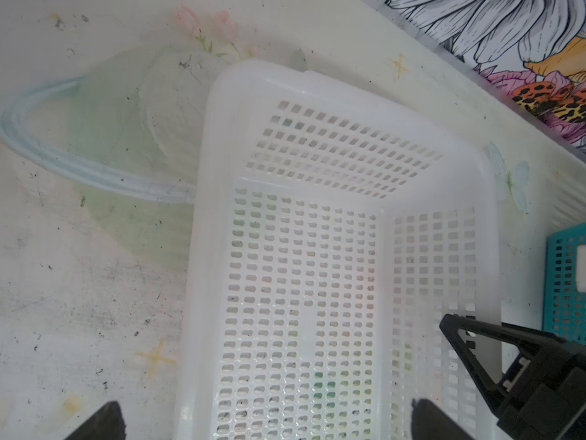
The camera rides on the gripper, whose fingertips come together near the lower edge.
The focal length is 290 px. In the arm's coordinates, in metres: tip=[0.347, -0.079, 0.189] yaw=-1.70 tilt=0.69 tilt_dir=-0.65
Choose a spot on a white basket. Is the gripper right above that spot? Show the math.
White basket: pixel (345, 244)
Going straight down, the gripper lands at: (189, 339)
Offset right in the picture ~ 0.167 m
Offset up in the picture ~ 0.087 m
Picture right, in the arm's axes = (cos(yaw), sin(yaw)) = (cos(-1.70), sin(-1.70)) = (-0.129, -0.992)
Picture up, in the arm's axes = (-sin(yaw), cos(yaw)) = (0.992, -0.129)
Move = offset right * picture right + offset up * picture up = 0.167 * (-0.129, -0.992) + 0.087 * (0.992, -0.129) = (0.065, -0.177) m
Goal = tip + move = (0.347, -0.079) + (0.065, -0.177) = (0.412, -0.256) m
Distance to move = sqrt(0.065**2 + (-0.177)**2) = 0.189 m
Lined up (within 0.02 m)? 0.189 >= 0.02, so no
